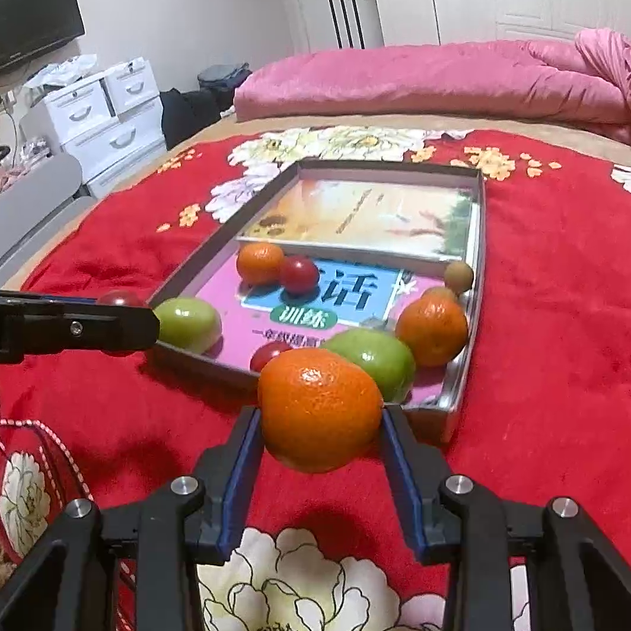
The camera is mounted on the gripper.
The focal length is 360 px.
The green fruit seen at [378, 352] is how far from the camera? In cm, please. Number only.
18.0

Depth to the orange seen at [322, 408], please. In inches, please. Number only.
3.9

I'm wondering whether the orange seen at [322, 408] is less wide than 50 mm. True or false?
true

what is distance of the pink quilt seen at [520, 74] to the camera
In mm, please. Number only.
529

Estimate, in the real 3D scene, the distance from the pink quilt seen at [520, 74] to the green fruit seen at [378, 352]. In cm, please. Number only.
72.5

